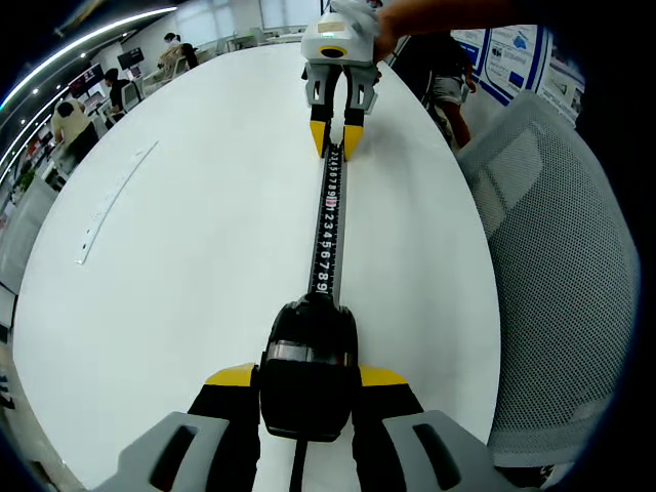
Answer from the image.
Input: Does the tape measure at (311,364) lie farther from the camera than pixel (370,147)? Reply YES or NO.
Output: NO
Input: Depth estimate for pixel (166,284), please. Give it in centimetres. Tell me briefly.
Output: In camera coordinates, pixel (166,284) has a depth of 18.8 centimetres.
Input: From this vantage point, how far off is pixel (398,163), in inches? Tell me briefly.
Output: The depth of pixel (398,163) is 10.1 inches.
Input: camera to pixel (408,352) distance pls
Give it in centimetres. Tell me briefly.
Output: From the lens, pixel (408,352) is about 15.8 centimetres away.
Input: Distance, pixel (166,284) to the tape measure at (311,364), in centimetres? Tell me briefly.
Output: distance from pixel (166,284) to the tape measure at (311,364) is roughly 18.9 centimetres
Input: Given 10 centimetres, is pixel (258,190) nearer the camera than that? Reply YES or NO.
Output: NO
